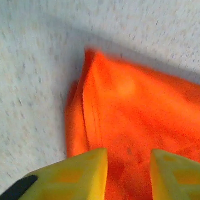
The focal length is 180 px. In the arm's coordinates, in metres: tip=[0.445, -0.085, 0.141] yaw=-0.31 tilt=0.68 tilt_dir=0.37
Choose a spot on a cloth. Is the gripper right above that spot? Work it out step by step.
Cloth: pixel (163, 116)
Spot straight below the gripper: (70, 117)
Error right in the picture ≈ 0.121 m
Error up in the picture ≈ -0.008 m
Picture right, in the arm's axes = (cos(yaw), sin(yaw)) = (cos(-0.31), sin(-0.31)) = (0.952, -0.305)
Picture up, in the arm's axes = (-sin(yaw), cos(yaw)) = (0.305, 0.952)
Move = error right × picture right + error up × picture up = 0.121 × (0.952, -0.305) + (-0.008) × (0.305, 0.952) = (0.113, -0.045) m
Target = tip + move = (0.445, -0.085) + (0.113, -0.045) = (0.558, -0.130) m
Distance to move = √(0.113² + (-0.045)²) = 0.122 m
Lined up (within 0.02 m)? 0.122 ≥ 0.02, so no
